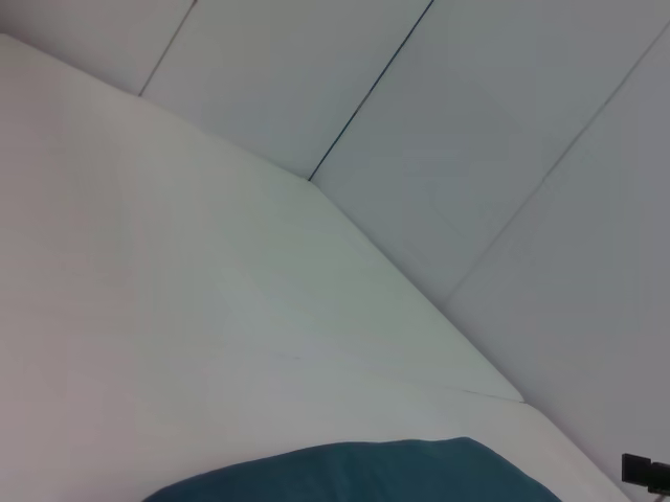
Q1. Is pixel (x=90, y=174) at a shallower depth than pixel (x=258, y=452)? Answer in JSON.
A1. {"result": false}

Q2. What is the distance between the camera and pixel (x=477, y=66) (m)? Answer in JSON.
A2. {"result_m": 1.059}

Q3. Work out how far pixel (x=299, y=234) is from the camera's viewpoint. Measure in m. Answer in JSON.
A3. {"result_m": 0.853}

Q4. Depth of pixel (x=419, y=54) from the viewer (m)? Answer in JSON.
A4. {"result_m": 1.141}

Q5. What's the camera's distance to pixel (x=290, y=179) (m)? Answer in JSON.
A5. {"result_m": 1.155}

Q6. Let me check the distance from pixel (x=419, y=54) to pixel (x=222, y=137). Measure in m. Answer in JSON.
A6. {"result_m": 0.382}

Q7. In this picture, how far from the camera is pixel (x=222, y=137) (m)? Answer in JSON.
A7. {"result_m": 1.066}

